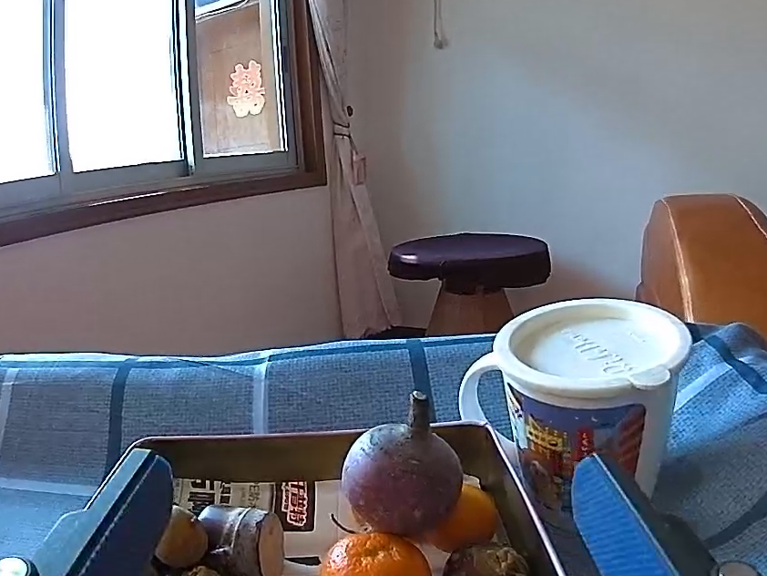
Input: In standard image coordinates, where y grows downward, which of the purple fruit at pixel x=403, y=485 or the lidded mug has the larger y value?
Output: the purple fruit
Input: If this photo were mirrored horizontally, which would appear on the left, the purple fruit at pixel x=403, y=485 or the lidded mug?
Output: the lidded mug
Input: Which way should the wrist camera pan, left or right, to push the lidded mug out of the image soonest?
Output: left
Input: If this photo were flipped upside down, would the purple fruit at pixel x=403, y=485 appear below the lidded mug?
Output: no
